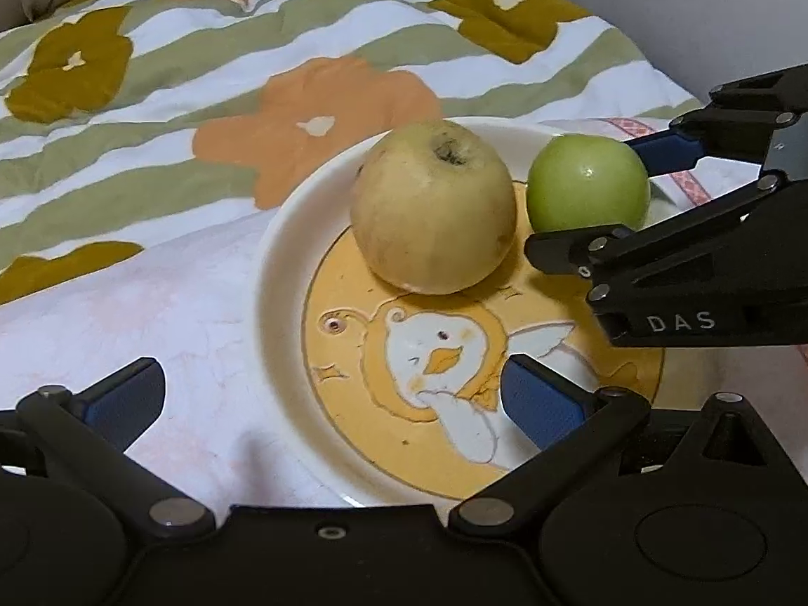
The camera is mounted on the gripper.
> To separate the green apple near x=584, y=181 from the large yellow apple near x=432, y=196 by inserting the gripper between them, on which side of the large yellow apple near x=432, y=196 does it enter in the image, right or left?
right
> Name the side of the green apple near x=584, y=181 where the large yellow apple near x=432, y=196 is, right or left.
left
